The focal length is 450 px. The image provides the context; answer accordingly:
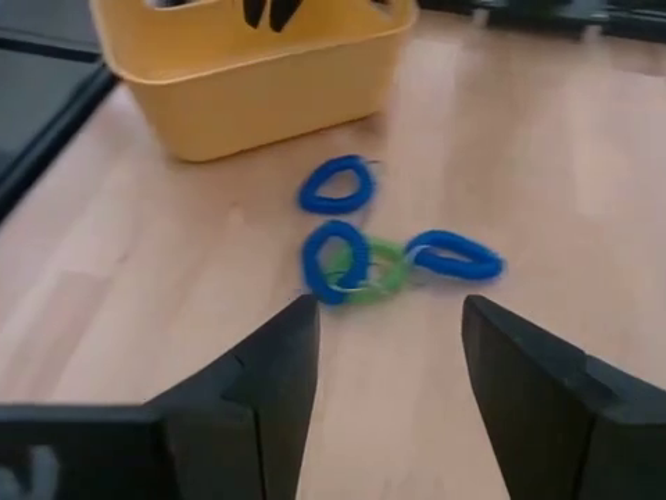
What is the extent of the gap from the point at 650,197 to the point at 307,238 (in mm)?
248

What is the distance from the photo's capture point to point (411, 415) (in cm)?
22.9

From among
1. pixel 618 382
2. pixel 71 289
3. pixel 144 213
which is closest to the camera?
pixel 618 382

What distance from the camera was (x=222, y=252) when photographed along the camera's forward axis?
0.937ft

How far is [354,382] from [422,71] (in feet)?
0.954

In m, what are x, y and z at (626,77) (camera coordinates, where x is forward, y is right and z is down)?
(0.405, 0.270, -0.159)

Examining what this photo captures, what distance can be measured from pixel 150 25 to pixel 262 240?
20.9 cm

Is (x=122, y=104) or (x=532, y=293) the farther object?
(x=122, y=104)

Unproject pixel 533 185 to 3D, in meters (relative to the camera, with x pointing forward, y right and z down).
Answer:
(0.324, 0.146, -0.047)

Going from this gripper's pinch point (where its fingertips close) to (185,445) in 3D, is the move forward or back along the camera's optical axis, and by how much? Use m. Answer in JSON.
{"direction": "back", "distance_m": 0.066}

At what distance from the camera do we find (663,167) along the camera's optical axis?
13.24 inches

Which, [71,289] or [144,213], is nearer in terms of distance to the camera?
[71,289]

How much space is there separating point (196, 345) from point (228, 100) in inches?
5.95

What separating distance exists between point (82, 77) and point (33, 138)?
79 mm

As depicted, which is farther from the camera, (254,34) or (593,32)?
(593,32)

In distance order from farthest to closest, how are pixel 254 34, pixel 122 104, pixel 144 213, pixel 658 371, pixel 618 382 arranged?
pixel 254 34 → pixel 122 104 → pixel 144 213 → pixel 658 371 → pixel 618 382

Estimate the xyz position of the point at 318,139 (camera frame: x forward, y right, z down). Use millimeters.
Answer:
(348, -11, -85)

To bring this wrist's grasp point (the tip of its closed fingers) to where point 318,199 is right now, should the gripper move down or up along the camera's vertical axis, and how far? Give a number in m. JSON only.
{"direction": "up", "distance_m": 0.052}

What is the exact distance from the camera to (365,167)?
0.316 metres

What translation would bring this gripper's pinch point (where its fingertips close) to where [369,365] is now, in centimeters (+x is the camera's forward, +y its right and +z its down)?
(13.6, 0.7, 4.4)

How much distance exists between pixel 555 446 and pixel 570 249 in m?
0.257

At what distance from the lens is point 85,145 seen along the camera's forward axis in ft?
1.120

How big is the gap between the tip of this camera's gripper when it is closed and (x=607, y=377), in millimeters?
50

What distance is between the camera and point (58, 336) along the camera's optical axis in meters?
0.251

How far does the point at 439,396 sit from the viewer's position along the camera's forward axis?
0.235 m

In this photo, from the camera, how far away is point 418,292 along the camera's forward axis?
27.1 centimetres

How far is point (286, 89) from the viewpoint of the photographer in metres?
0.299
